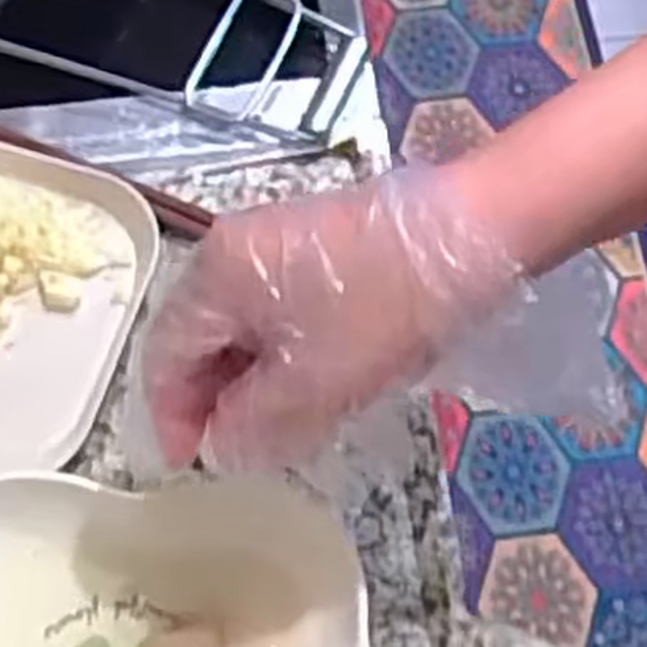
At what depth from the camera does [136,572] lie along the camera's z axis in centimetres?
42.7

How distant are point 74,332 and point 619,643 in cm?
87.5

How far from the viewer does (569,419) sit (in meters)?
1.295

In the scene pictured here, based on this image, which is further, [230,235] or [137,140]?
[137,140]

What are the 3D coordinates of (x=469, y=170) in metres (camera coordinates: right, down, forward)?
(0.041, -0.043, 0.320)

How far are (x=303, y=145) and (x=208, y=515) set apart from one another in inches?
6.51

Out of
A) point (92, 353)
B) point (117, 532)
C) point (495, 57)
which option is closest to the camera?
point (117, 532)

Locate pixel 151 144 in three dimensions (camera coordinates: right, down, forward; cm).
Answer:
(-7.5, -7.9, 49.8)

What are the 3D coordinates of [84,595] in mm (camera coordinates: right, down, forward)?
(-88, 99, 428)

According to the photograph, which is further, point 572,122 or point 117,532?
point 117,532

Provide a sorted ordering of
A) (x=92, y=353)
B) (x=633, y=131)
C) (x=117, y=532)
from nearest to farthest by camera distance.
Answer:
(x=633, y=131), (x=117, y=532), (x=92, y=353)

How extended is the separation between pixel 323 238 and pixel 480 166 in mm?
49

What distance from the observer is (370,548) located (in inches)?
17.48

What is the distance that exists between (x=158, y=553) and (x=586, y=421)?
3.083 feet

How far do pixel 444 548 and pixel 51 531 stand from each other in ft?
0.481

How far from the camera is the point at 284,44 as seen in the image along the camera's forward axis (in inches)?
20.14

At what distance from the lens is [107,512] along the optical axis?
0.422 m

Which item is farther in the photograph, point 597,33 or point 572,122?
point 597,33

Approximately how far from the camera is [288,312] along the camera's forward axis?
31.5cm

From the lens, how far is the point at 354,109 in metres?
0.504

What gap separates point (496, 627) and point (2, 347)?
817 mm

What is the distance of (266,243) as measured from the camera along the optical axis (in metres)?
0.320

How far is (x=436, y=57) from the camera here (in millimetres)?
1447
